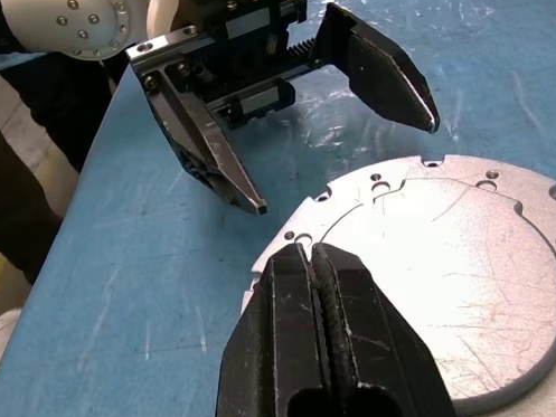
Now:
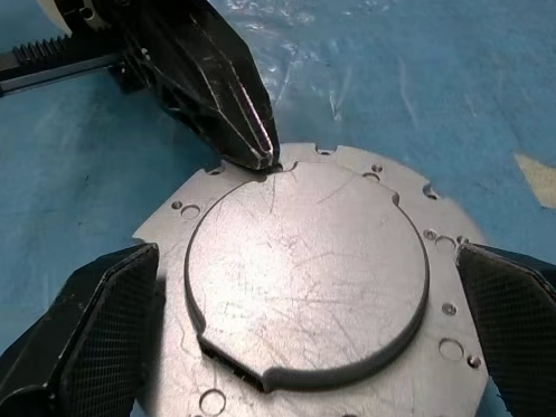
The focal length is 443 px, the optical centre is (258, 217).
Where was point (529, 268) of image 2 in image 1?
on the gripper
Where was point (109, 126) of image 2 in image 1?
hidden
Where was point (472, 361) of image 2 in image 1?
out of view
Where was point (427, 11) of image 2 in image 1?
[534, 22]
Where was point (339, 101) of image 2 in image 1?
[455, 122]
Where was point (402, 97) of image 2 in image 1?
[522, 108]
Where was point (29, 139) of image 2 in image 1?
[170, 191]
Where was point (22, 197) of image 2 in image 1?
[170, 241]
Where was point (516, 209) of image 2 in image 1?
out of view
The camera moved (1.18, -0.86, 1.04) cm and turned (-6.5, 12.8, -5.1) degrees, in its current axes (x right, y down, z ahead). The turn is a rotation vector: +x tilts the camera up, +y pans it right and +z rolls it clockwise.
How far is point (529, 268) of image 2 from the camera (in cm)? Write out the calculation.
Match in image 1: it moves with the camera, so can't triangulate
Depth by eye ≈ 7.7 cm
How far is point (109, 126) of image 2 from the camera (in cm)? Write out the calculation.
Match in image 1: hidden, so can't triangulate
Depth by eye ≈ 19.8 cm
